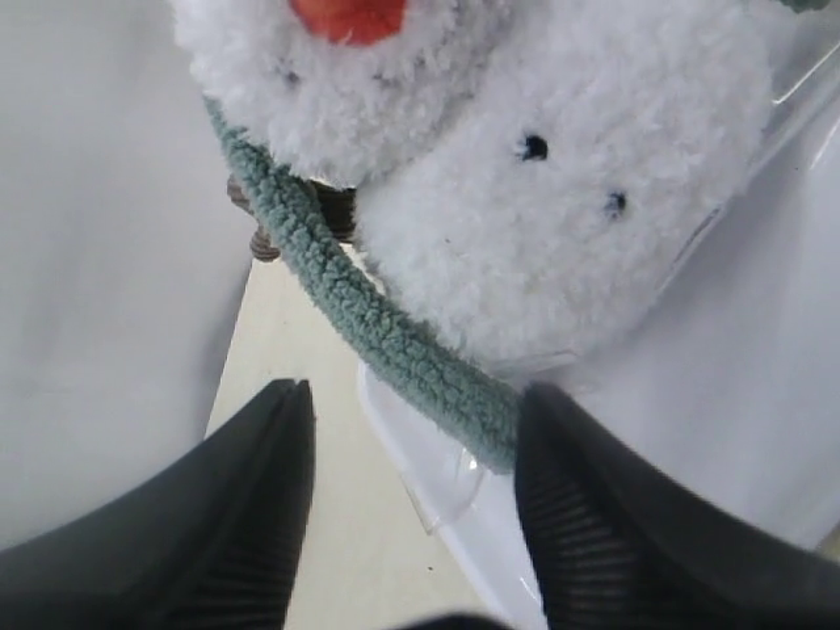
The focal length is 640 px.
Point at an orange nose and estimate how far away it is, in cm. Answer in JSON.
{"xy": [357, 22], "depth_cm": 15.7}
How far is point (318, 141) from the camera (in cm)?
18.0
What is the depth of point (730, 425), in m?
0.211
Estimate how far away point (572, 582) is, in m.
0.087
